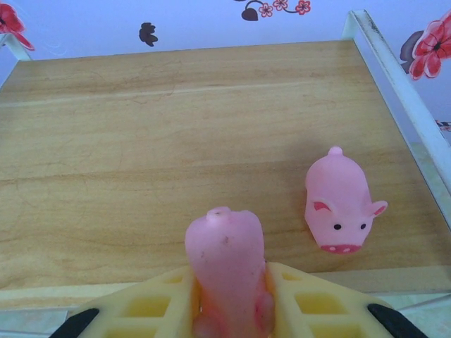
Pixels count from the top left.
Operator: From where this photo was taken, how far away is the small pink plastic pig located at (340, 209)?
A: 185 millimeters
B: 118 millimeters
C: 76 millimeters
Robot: B
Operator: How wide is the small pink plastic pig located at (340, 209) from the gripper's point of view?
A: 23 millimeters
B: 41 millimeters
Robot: B
